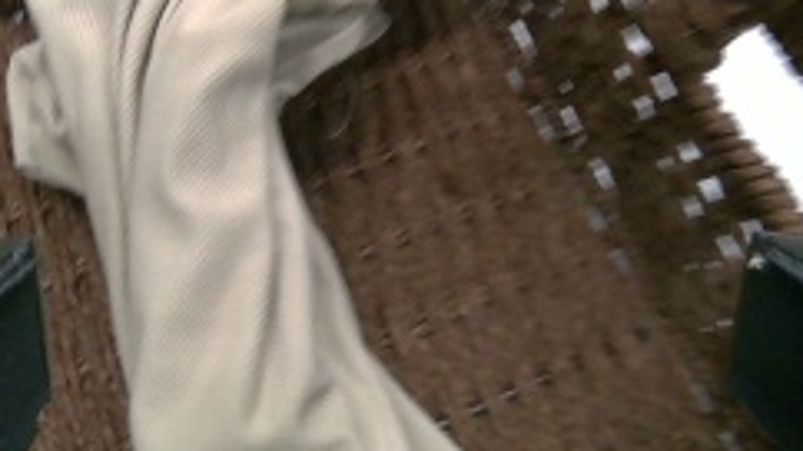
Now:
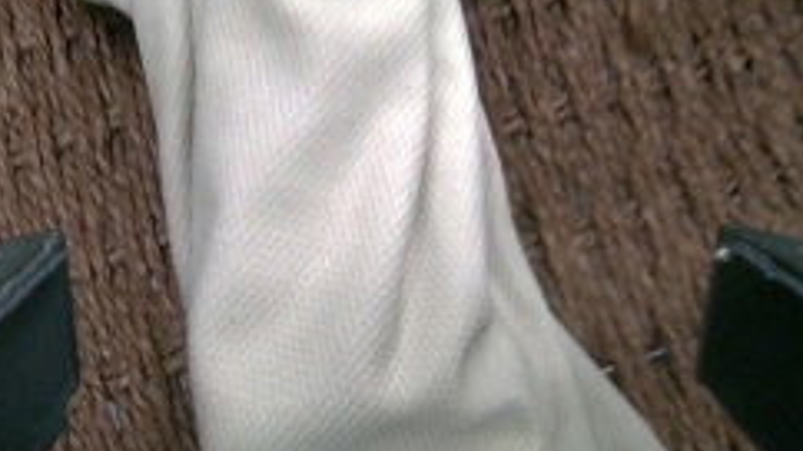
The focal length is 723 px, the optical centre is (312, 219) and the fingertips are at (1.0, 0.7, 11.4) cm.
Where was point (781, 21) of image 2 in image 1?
[548, 163]
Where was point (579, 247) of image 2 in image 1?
[417, 334]
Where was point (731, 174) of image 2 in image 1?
[521, 274]
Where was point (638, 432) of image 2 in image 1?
out of view
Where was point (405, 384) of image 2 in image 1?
[264, 429]
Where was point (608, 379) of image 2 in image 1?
[440, 427]
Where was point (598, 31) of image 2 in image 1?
[422, 179]
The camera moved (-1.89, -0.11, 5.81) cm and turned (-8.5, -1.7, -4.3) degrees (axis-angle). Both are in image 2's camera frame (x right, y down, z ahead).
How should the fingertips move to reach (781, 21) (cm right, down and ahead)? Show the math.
Match in image 1: (548, 163)
Lens distortion: small
Without the rotation = (548, 163) rotated by (8.5, 1.7, 4.3) degrees = (585, 71)
Parallax in x = 585 - 781 = -196 px
Pixels from centre = 585 - 312 = 273 px
Depth = (focal length × move right - pixels from centre × move ahead) / parallax = (723 × (-1.89) - 273 × 5.81) / (-196) = (-1366.47 - 1586.13) / (-196) = -2952.6 / (-196) = 15.1 cm
Right of the camera = (x - centre x) × depth / focal length = (781 - 312) × 15.1 / 723 = 9.8 cm
Down from the camera = (y - centre y) × depth / focal length = (21 - 219) × 15.1 / 723 = -4.1 cm
Offset = (right, down, depth) - fingertips = (9.8, -4.1, 15.1) - (1.0, 0.7, 11.4) = (8.8, -4.8, 3.7) cm
Would closing now pinch that exact spot? no
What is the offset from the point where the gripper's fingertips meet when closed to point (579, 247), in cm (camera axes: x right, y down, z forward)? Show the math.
Match in image 1: (417, 334)
Lens distortion: small
Without the rotation = (417, 334) rotated by (8.5, 1.7, 4.3) degrees = (433, 234)
Parallax in x = 433 - 579 = -146 px
Pixels from centre = 433 - 312 = 121 px
Depth = (focal length × move right - pixels from centre × move ahead) / parallax = (723 × (-1.89) - 121 × 5.81) / (-146) = (-1366.47 - 703.01) / (-146) = -2069.48 / (-146) = 14.2 cm
Right of the camera = (x - centre x) × depth / focal length = (579 - 312) × 14.2 / 723 = 5.2 cm
Down from the camera = (y - centre y) × depth / focal length = (247 - 219) × 14.2 / 723 = 0.5 cm
Offset = (right, down, depth) - fingertips = (5.2, 0.5, 14.2) - (1.0, 0.7, 11.4) = (4.2, -0.2, 2.8) cm
Would closing now pinch that exact spot? no
